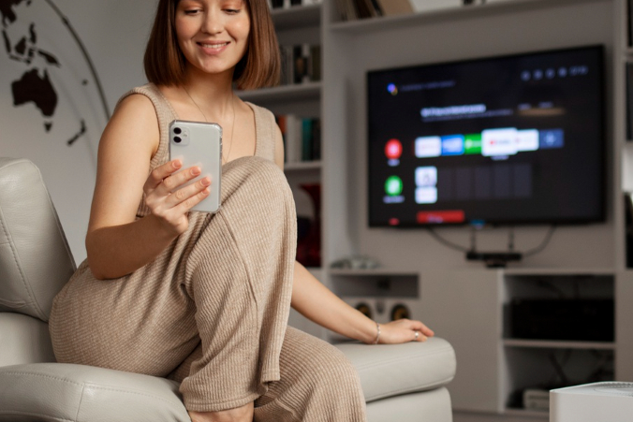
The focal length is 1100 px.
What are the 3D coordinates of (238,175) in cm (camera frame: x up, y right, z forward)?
(5, -11, 166)

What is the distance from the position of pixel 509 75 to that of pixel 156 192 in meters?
3.31

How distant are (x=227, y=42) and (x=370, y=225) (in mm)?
3243

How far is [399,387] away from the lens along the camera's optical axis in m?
2.00

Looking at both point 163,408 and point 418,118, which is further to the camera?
point 418,118

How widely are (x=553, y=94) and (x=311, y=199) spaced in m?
1.47

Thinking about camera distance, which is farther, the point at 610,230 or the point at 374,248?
the point at 374,248

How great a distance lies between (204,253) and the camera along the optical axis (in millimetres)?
1616

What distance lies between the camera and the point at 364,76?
207 inches

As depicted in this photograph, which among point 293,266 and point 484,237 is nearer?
point 293,266

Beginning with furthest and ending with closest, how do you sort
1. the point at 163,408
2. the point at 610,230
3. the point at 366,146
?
the point at 366,146 > the point at 610,230 > the point at 163,408

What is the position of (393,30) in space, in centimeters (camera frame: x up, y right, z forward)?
(83, 36, 516)

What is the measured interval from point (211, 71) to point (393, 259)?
3.29m

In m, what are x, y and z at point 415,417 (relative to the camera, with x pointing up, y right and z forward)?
(-0.39, 0.18, 2.03)

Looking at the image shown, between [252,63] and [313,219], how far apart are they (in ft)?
11.4

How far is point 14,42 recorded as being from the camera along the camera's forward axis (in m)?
5.05

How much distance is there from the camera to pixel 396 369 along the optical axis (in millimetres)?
1995

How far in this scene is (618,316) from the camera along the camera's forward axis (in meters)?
4.11

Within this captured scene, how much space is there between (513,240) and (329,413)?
3220mm

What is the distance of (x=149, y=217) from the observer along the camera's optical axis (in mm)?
1561

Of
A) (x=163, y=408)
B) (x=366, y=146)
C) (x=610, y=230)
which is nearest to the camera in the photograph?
(x=163, y=408)

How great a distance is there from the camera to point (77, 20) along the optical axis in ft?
17.4

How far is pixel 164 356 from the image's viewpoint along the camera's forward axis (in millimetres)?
1733
